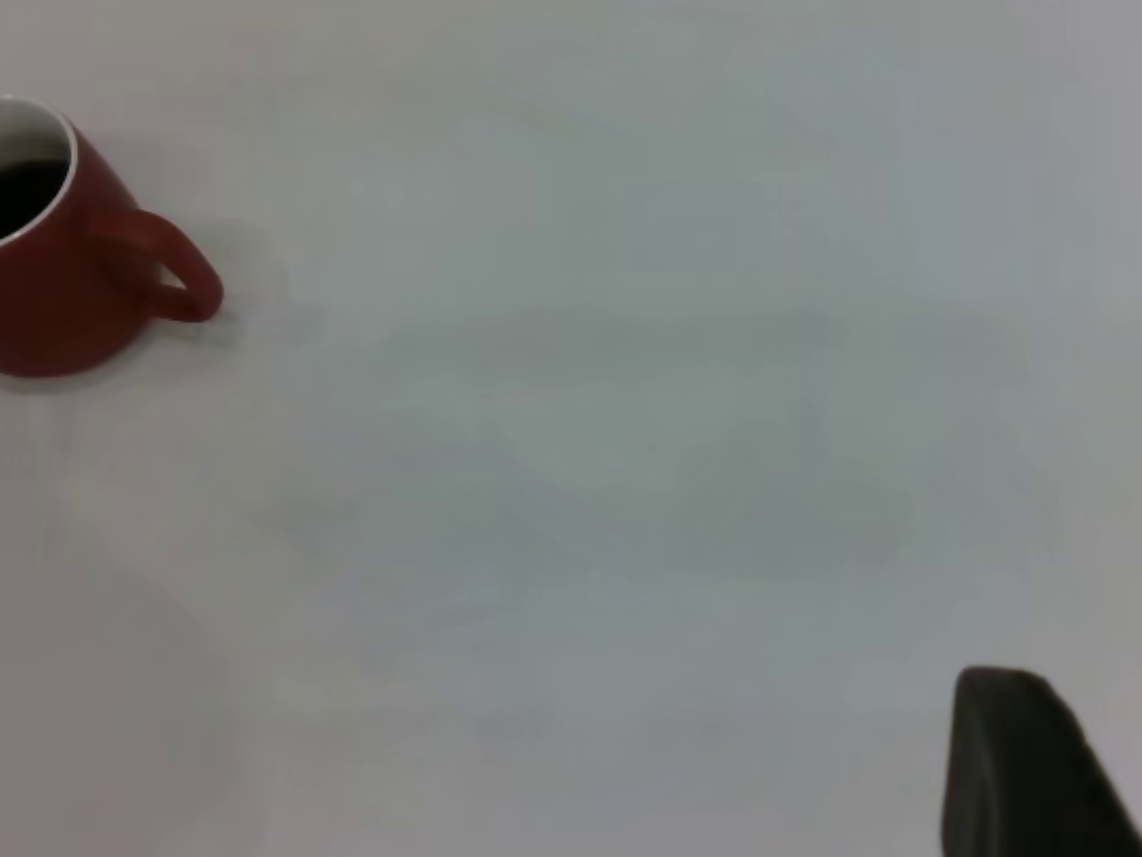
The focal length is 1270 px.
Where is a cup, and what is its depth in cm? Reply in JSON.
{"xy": [55, 279], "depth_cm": 48.7}
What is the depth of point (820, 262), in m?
0.565
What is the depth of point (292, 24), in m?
0.630
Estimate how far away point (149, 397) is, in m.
0.531
